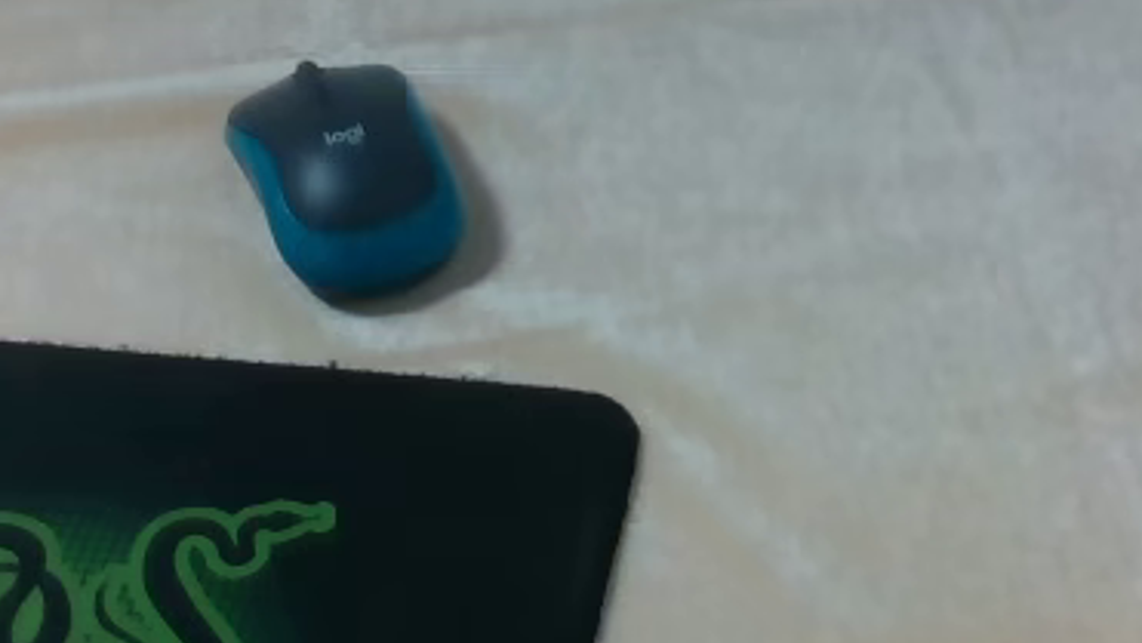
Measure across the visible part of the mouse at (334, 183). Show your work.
True size: about 5.4 cm
Edge pixels: (268, 215), (438, 135)
Apparent size = sqrt((438 - 268)^2 + (215 - 135)^2) = 188 px
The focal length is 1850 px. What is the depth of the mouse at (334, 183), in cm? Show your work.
Depth = focal length * true size / apparent size = 1850 * 5.4 / 188 = 53.1 cm
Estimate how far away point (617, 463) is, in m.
0.479
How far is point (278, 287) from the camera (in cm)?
52.9
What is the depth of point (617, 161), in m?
0.560
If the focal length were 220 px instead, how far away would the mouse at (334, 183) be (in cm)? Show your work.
Depth = focal length * true size / apparent size = 220 * 5.4 / 188 = 6.3 cm
